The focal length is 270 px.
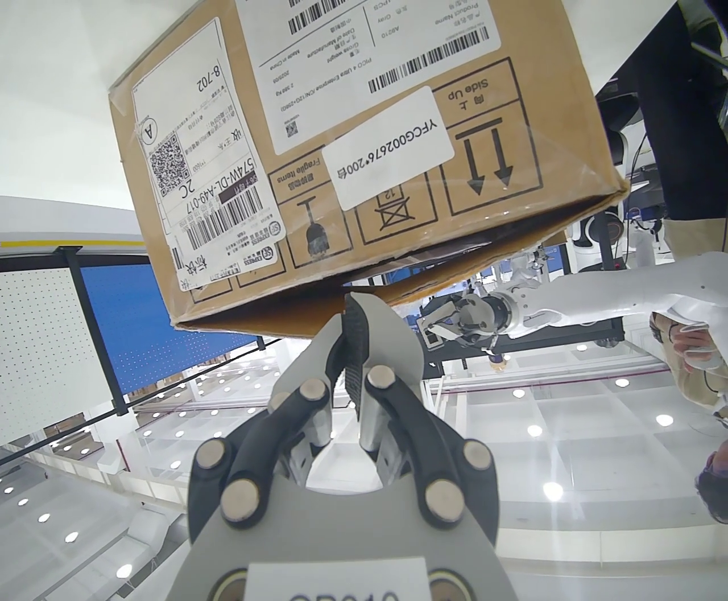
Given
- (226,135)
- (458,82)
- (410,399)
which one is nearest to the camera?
(410,399)

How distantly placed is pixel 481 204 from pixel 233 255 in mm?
125

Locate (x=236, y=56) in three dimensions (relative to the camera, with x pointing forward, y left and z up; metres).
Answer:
(0.127, 0.059, 0.122)

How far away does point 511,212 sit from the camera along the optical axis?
105 millimetres

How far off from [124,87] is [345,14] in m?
0.15

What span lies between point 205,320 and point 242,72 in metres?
0.14

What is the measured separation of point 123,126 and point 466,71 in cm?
19.9

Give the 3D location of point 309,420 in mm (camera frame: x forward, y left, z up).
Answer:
(75, 13, -33)

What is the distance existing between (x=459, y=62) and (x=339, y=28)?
55 millimetres

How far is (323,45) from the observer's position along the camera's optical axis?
114 millimetres

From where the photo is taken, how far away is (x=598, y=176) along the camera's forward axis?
0.09 metres

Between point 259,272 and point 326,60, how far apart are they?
105 millimetres

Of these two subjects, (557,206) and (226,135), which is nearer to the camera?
(557,206)

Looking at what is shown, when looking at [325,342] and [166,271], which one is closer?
[325,342]

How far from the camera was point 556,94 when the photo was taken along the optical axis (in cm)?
9.2

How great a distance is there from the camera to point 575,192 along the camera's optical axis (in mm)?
96

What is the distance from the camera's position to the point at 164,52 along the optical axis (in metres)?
0.14

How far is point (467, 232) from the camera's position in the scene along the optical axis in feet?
0.37

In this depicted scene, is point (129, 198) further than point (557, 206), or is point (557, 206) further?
point (129, 198)

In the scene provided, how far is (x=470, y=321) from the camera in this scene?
427mm

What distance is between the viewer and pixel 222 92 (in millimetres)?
133

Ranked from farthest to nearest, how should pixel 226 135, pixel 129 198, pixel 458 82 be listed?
pixel 129 198, pixel 226 135, pixel 458 82

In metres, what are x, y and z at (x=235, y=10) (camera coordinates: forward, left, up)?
(0.123, 0.060, 0.146)
